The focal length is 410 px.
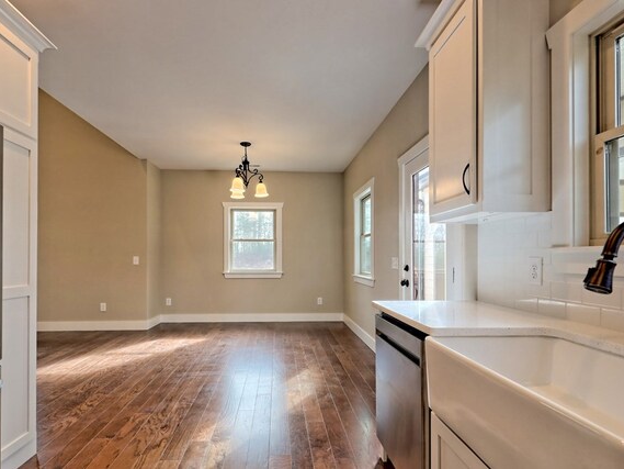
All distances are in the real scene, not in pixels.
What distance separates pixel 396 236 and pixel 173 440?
2.42 metres

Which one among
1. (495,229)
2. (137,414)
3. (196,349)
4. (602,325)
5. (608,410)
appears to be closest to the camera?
(608,410)

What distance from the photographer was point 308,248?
689 centimetres

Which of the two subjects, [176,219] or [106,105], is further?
[176,219]

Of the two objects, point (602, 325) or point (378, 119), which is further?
point (378, 119)

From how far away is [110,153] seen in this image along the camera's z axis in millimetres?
6090

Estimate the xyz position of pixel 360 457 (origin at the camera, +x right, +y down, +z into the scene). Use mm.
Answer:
(265, 1215, 2222)

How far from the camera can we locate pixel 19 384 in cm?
216

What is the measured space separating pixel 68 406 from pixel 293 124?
10.5 feet

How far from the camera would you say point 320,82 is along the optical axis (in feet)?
10.9

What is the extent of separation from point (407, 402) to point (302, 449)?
37.6 inches

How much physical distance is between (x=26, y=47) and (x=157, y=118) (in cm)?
202

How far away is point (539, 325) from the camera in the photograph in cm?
136

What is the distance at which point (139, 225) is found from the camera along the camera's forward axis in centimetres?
611

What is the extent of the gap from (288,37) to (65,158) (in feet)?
15.9

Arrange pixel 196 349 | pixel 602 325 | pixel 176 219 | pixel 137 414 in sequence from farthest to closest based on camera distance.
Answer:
pixel 176 219 > pixel 196 349 > pixel 137 414 > pixel 602 325

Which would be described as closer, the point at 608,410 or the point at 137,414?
the point at 608,410

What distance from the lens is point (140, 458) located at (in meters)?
2.26

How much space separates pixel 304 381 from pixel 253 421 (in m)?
0.88

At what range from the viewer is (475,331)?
4.42 ft

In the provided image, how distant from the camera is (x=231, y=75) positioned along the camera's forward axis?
3181mm

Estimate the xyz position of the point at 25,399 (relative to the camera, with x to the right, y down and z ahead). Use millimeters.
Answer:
(-1507, 868, 2213)

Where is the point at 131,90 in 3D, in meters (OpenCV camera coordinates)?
(-1.53, -1.22, 3.53)
